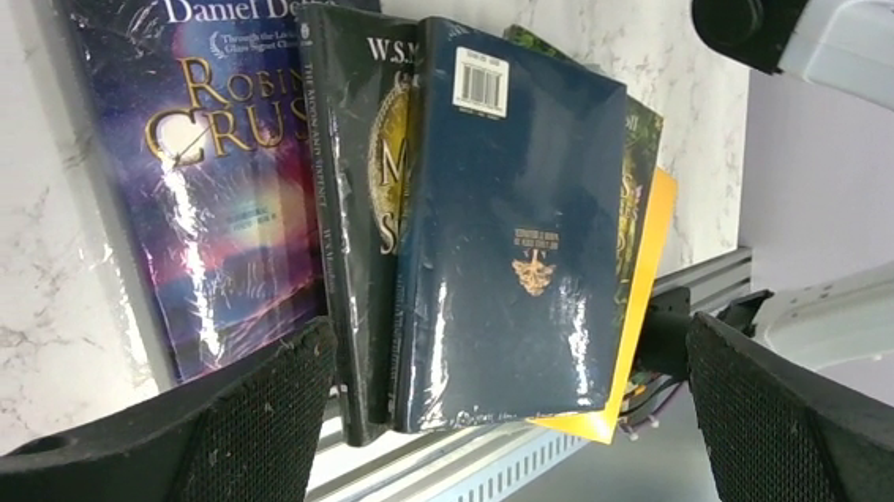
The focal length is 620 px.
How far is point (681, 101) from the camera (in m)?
0.652
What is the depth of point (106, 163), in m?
0.251
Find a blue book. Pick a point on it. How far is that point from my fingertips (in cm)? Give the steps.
Where the fingertips would meet: pixel (507, 326), depth ~ 14.9 cm
Blue book: pixel (507, 321), depth ~ 35.3 cm
Ahead = object depth - fingertip depth = 35.3 - 14.9 = 20.4 cm
Right of the fingertips ~ -0.2 cm
Down from the fingertips ~ 2.2 cm
Distance = sqrt(ahead**2 + right**2 + down**2) = sqrt(20.4**2 + (-0.2)**2 + 2.2**2) = 20.5 cm
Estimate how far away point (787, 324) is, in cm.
48.1
